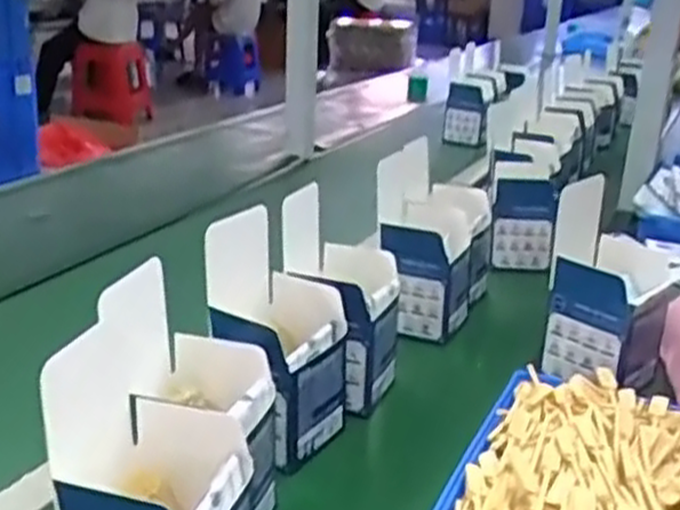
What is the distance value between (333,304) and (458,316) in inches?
10.03

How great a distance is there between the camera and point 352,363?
0.700 m

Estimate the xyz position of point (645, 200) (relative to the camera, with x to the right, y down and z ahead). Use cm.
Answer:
(41.7, -7.4, 113.3)

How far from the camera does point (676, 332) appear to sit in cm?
77.0

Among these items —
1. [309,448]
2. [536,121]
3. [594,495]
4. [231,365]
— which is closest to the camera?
[594,495]

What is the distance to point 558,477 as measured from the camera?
0.552m

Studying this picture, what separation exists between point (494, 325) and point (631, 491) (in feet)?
1.529

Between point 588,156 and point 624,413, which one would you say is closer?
point 624,413

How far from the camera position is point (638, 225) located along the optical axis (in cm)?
112.4

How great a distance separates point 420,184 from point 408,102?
1.339 m

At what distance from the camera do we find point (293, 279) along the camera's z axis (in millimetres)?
693

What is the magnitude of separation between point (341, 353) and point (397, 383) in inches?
5.28

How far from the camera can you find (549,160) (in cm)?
120.6

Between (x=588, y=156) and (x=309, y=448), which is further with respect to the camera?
(x=588, y=156)

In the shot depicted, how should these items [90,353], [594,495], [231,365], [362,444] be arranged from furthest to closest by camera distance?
[362,444], [231,365], [594,495], [90,353]

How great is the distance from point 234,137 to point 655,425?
121.1 centimetres

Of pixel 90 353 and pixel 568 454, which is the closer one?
pixel 90 353

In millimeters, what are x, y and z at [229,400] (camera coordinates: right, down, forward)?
(-79, 104, 598)

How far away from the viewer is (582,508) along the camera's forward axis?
1.697 feet

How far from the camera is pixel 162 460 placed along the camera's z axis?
514 mm

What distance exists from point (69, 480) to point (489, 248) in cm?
70.2

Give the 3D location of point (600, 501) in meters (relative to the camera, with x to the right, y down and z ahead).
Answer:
(0.165, 0.156, 0.525)

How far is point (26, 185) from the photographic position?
48.10 inches
